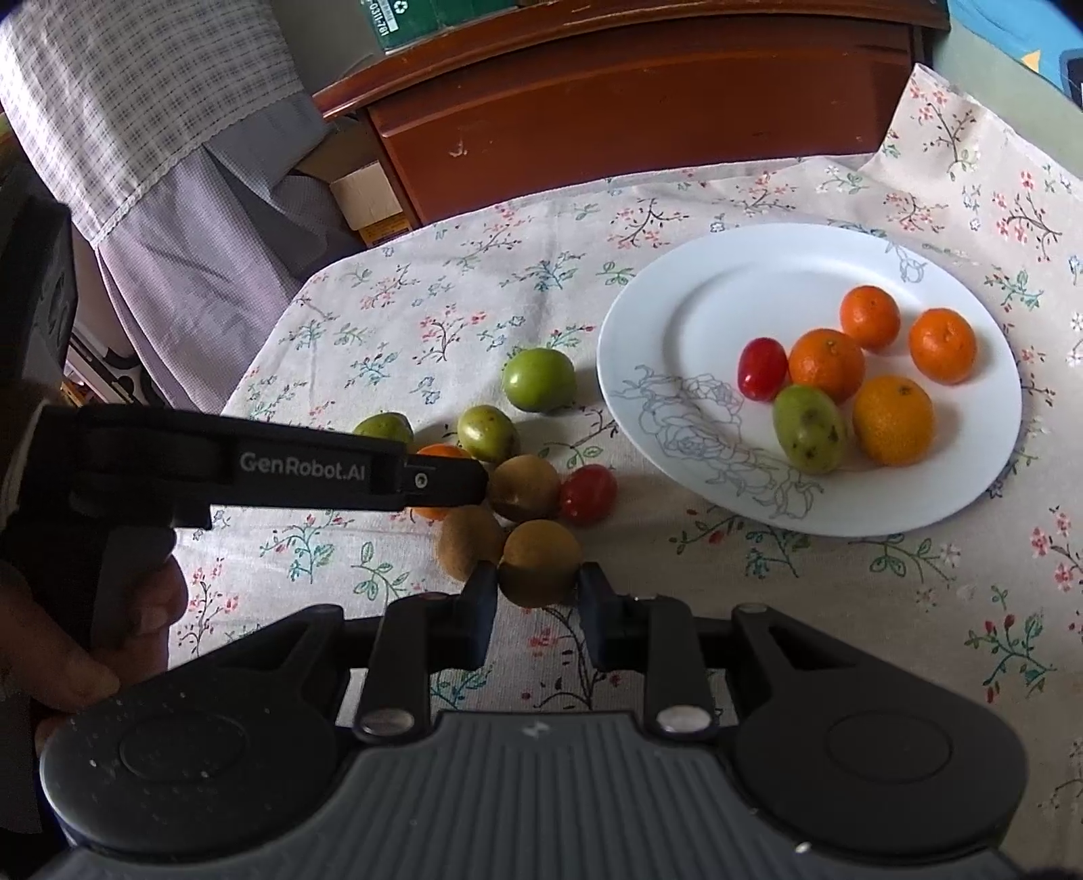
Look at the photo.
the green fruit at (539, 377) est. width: 3.3 centimeters
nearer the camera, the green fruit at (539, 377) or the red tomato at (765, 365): the red tomato
